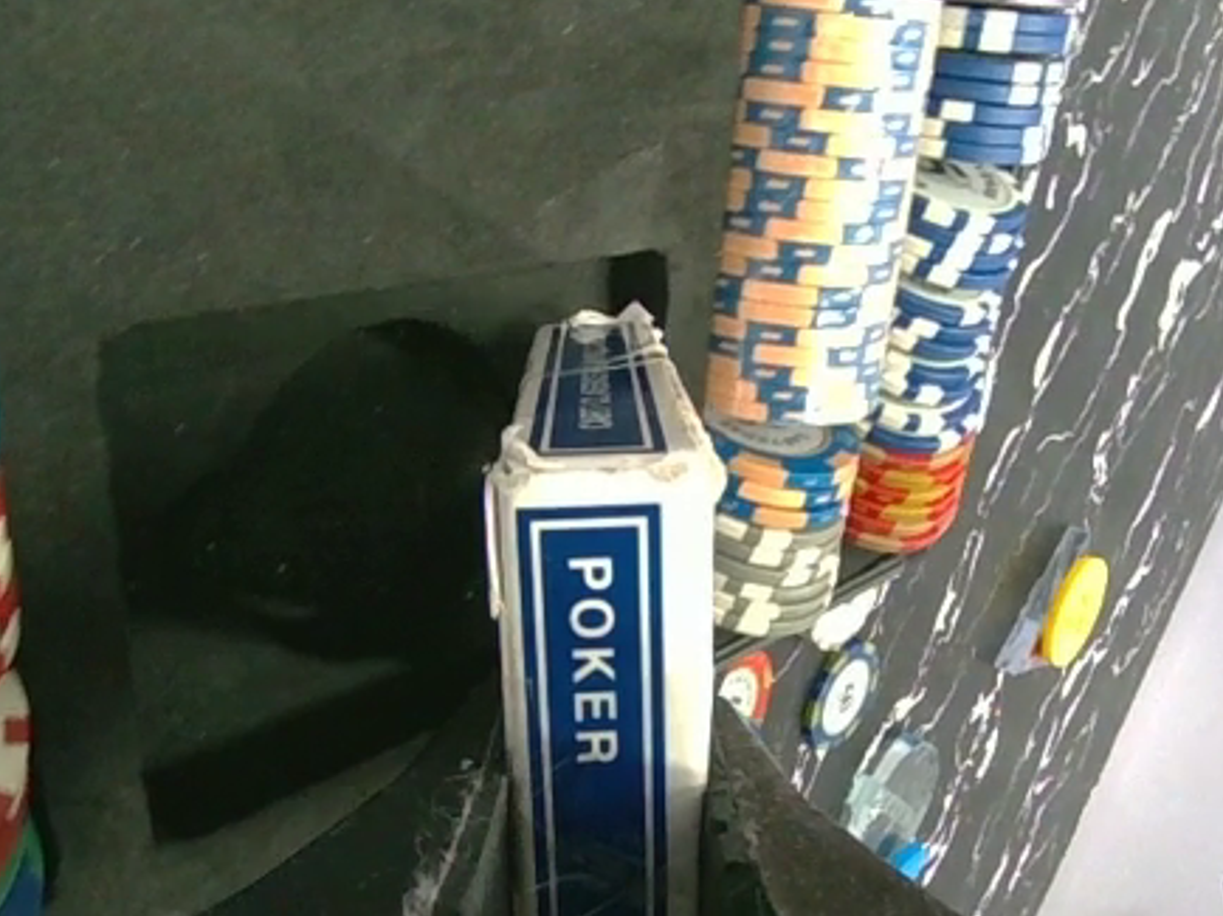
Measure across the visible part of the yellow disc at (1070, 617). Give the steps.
Physical size ≈ 5.2 cm
Edge pixels: (1048, 663), (1100, 559)
Apparent size = √((1100 − 1048)² + (663 − 559)²) = 116 px
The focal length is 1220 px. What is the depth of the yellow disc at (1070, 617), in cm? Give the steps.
Depth = focal length × physical size ÷ apparent size = 1220 × 5.2 ÷ 116 = 54.7 cm
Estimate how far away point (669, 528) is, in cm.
10.1
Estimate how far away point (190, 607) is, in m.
0.159
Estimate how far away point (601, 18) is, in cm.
15.9
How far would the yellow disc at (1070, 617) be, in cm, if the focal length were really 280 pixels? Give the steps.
Depth = focal length × physical size ÷ apparent size = 280 × 5.2 ÷ 116 = 12.6 cm
